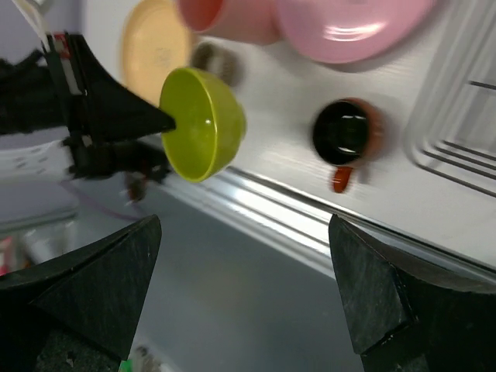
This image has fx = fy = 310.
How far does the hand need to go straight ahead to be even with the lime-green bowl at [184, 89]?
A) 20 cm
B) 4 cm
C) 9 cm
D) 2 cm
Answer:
A
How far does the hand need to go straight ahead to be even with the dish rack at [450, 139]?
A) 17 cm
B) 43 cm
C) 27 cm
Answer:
A
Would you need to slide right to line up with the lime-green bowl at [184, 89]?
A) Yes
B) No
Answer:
B
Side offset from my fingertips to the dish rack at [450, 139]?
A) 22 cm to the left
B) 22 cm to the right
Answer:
B
